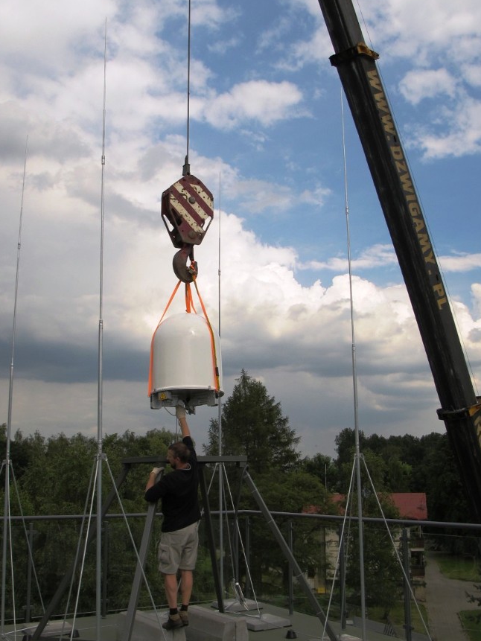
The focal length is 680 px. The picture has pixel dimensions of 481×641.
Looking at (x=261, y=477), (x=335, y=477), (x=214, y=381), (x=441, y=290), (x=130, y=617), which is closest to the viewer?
(x=130, y=617)

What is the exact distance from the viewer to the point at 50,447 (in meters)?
50.0

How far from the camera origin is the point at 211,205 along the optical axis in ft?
20.0

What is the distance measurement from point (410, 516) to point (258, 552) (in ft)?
141

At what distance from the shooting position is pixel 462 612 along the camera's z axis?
5.51 m

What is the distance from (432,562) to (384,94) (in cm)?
448

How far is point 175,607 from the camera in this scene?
5.02 metres

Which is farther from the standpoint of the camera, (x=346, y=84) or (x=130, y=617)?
(x=346, y=84)

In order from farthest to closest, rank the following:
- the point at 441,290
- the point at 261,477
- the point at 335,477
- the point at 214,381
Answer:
the point at 335,477, the point at 261,477, the point at 441,290, the point at 214,381

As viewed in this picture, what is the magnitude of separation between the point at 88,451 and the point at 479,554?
30.3m

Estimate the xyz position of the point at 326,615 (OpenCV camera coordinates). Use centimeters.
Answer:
(64, 219, 510)

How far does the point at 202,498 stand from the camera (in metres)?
6.23

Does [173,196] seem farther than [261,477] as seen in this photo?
No

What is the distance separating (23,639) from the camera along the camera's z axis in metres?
5.88

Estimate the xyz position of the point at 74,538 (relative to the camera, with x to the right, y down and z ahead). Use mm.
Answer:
(-1704, 2245, 7107)

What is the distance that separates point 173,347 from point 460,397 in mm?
2908

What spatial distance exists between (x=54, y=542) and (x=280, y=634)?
2533 mm

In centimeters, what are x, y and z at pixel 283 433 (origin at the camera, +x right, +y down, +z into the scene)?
(269, 710, 4295)

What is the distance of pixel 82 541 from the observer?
238 inches

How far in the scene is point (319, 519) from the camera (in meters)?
6.91

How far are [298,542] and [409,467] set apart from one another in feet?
201

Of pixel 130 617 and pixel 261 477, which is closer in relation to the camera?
pixel 130 617

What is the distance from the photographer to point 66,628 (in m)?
6.17
